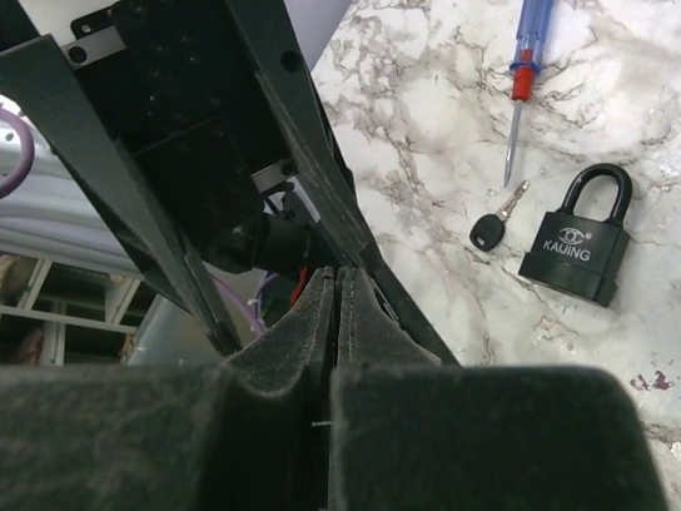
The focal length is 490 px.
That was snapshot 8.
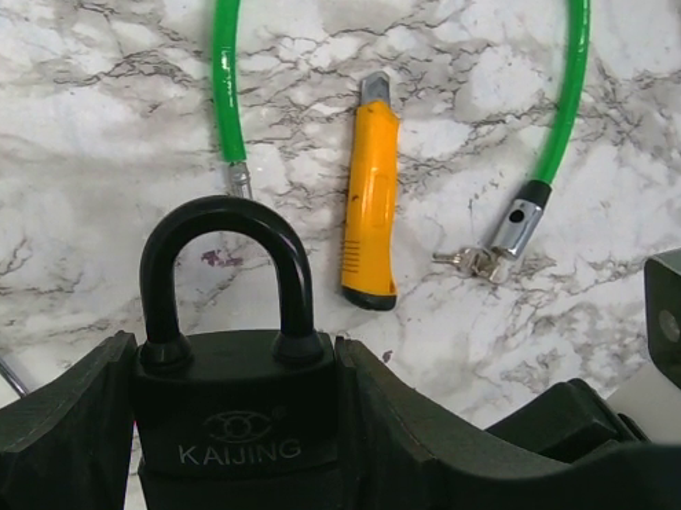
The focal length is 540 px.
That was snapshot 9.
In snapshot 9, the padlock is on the left.
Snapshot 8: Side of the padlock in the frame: right.
